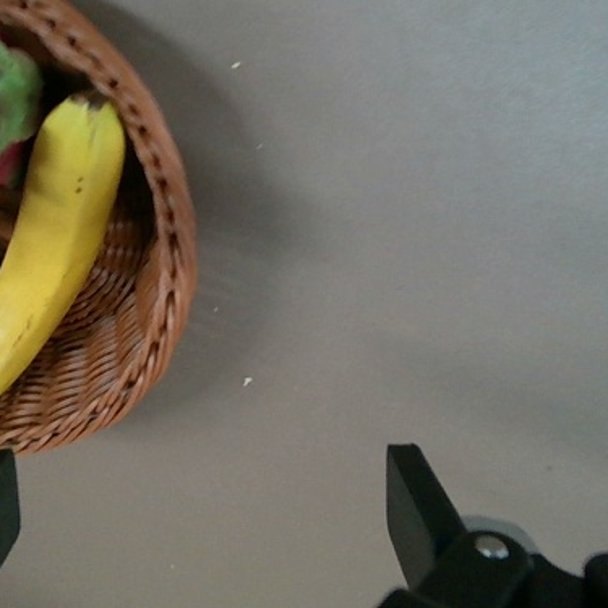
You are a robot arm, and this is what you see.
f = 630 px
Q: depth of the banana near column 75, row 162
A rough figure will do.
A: 10 inches, roughly.
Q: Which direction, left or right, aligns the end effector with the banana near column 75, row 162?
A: For the banana near column 75, row 162, it's left.
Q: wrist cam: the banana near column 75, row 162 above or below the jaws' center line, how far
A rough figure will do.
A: 3 inches up in the wrist view.
